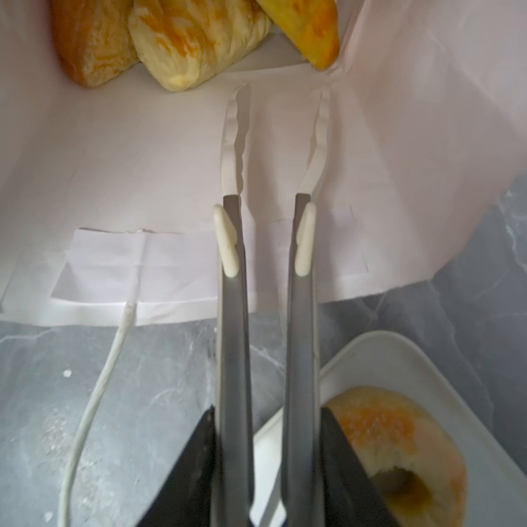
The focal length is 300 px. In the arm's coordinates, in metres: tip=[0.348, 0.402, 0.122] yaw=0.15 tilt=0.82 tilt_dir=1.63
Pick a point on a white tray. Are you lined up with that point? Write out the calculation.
White tray: at (482, 454)
Going straight down, the gripper lands at: (263, 423)
Gap right in the picture ≈ 0.152 m
Gap up in the picture ≈ -0.034 m
Picture right, in the arm's axes = (cos(yaw), sin(yaw)) = (cos(0.15), sin(0.15)) = (0.989, 0.149)
Picture up, in the arm's axes = (-sin(yaw), cos(yaw)) = (-0.149, 0.989)
Move = gap right · picture right + gap up · picture up = 0.152 · (0.989, 0.149) + (-0.034) · (-0.149, 0.989) = (0.155, -0.011) m
New position = tip + move = (0.348, 0.402) + (0.155, -0.011) = (0.503, 0.391) m
Distance to move = √(0.155² + (-0.011)²) = 0.155 m
Lined up (within 0.02 m)? 0.155 ≥ 0.02, so no
